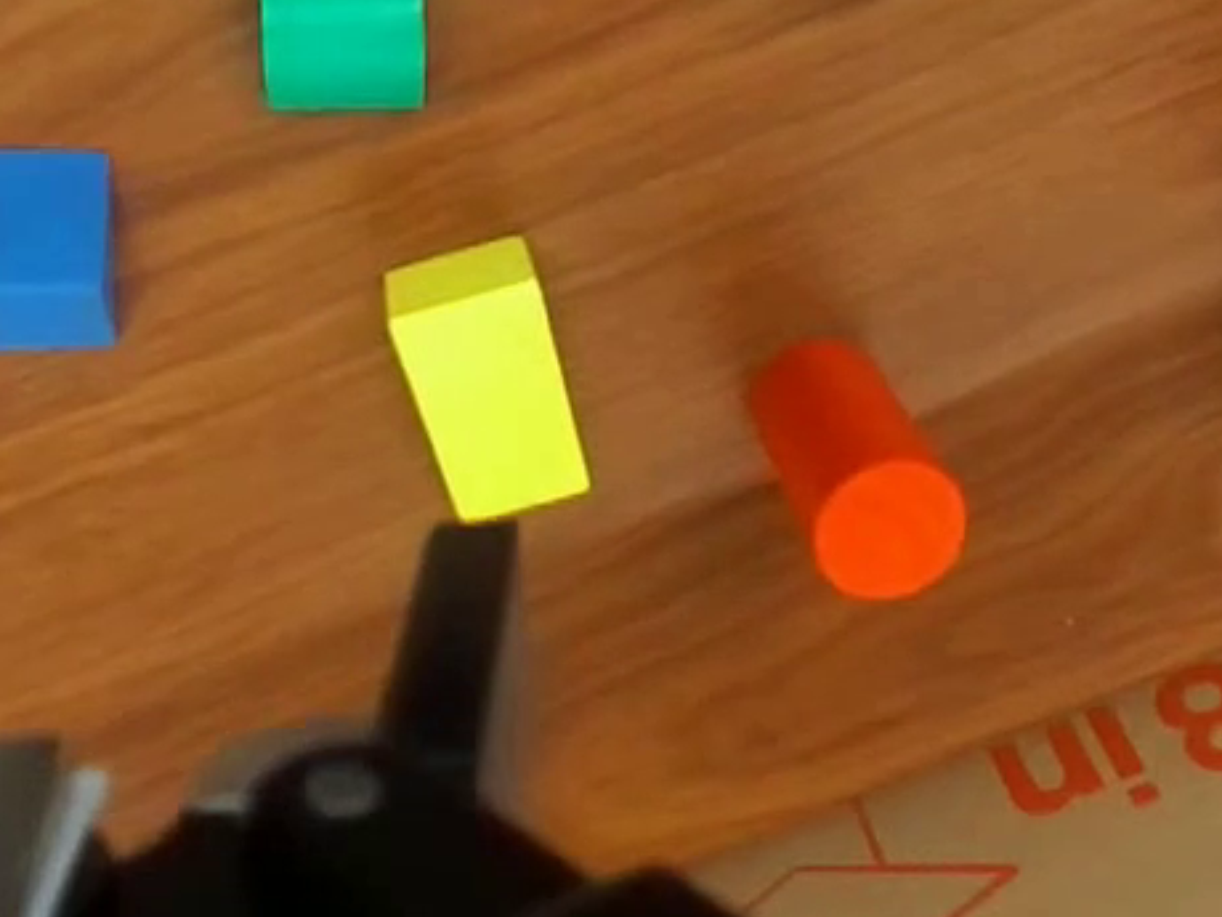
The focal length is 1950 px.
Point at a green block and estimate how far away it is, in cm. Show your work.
Pixel: (341, 17)
Edges: (261, 18), (426, 18)
Size in the image = 426 − 261 = 165 px
Physical size ≈ 2.9 cm
Depth = focal length × physical size / size in the image = 1950 × 2.9 / 165 = 34.3 cm
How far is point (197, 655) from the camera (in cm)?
41.9
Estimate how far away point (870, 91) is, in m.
0.395
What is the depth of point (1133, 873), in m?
0.437
